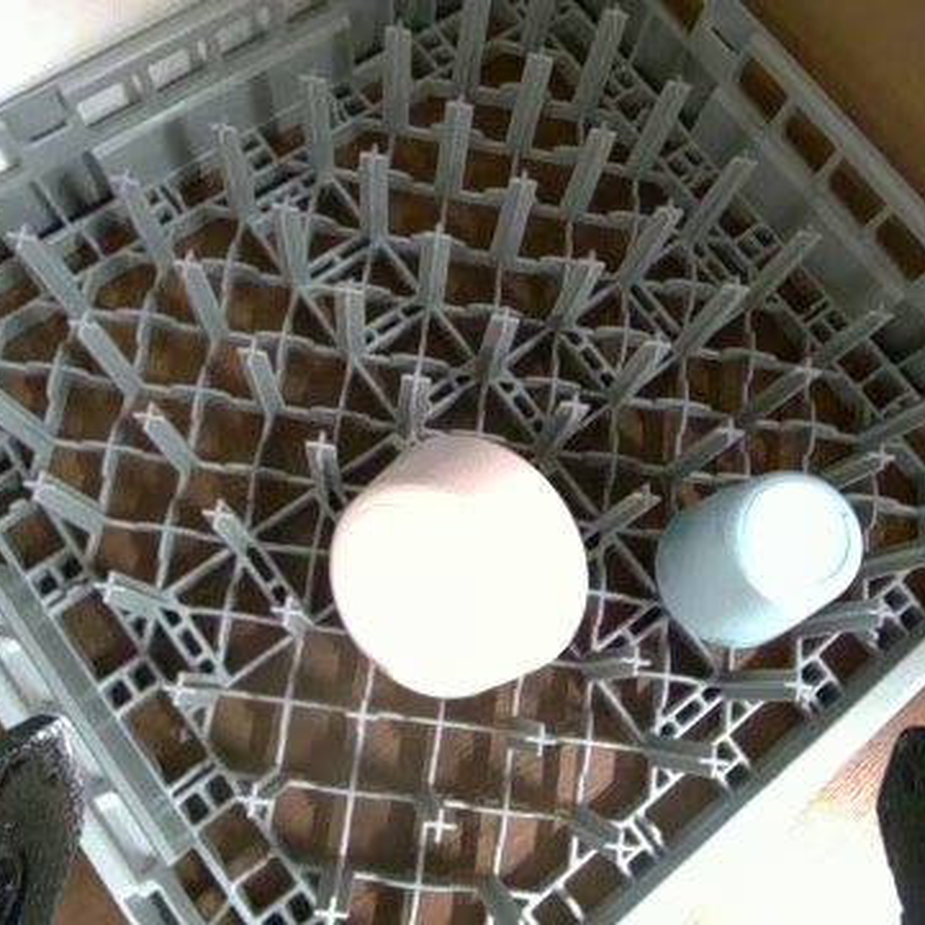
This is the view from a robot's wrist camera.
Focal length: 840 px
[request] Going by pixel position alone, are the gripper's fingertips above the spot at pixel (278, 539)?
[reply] No.
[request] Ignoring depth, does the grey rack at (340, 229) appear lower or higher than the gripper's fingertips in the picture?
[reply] Higher.
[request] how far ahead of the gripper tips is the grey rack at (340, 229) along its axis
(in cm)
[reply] 42.6 centimetres.
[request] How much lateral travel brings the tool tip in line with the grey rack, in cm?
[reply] Left: 7.7 centimetres.
